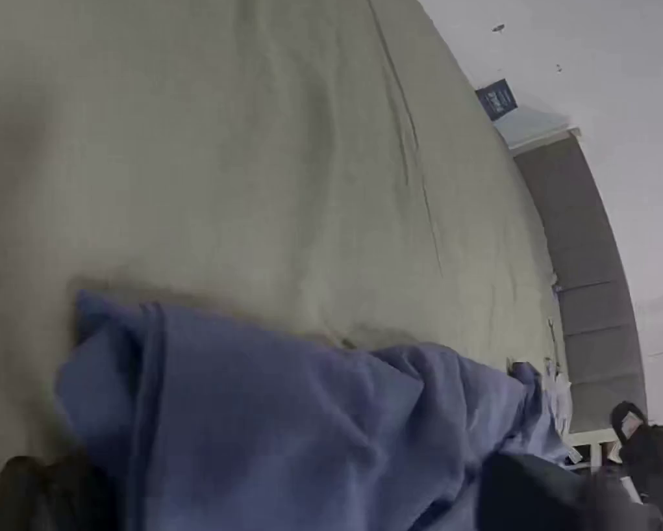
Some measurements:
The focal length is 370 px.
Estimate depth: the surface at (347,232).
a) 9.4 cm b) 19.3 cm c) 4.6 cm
b

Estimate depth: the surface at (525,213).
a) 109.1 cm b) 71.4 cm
a

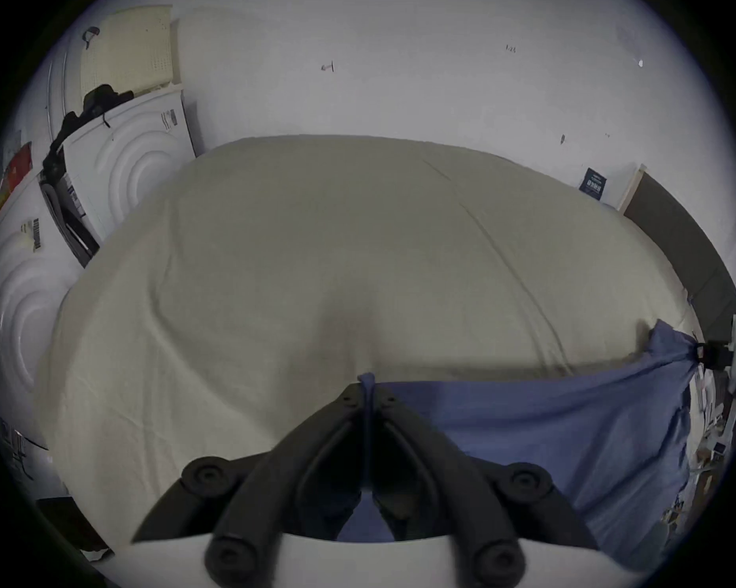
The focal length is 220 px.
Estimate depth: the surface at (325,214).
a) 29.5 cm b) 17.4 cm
a

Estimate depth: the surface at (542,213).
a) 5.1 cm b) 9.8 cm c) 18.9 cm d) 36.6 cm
d

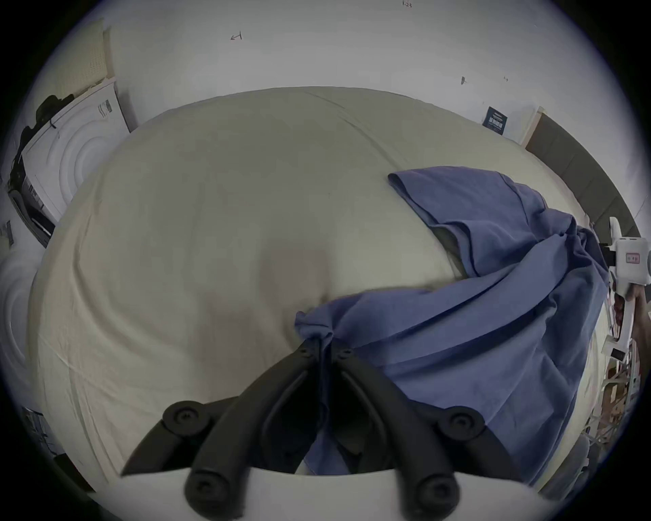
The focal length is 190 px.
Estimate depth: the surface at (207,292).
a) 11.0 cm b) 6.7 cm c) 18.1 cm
a

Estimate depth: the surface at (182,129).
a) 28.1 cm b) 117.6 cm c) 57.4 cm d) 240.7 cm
a

